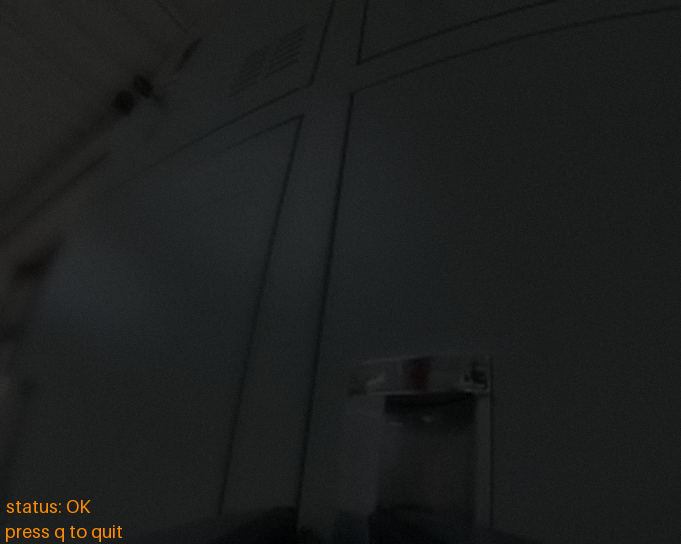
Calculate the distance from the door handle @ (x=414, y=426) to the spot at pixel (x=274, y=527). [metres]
My estimate is 0.049 m.
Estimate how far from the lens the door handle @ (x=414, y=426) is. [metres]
It's about 0.109 m away.
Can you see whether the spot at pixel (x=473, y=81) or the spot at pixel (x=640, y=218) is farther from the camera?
The spot at pixel (x=473, y=81) is deeper.
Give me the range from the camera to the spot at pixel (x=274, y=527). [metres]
0.087 m or so.
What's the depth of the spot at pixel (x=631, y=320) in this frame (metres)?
The depth is 0.086 m.
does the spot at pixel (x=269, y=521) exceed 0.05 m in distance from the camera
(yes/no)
Yes.
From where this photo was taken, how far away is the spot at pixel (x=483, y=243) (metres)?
Roughly 0.118 m.
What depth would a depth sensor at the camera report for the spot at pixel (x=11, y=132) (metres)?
It's roughly 2.075 m from the lens.
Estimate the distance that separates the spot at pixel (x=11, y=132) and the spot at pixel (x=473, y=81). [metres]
Looks like 3.063 m.
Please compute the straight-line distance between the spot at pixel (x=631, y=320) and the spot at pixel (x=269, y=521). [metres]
About 0.108 m, straight-line.
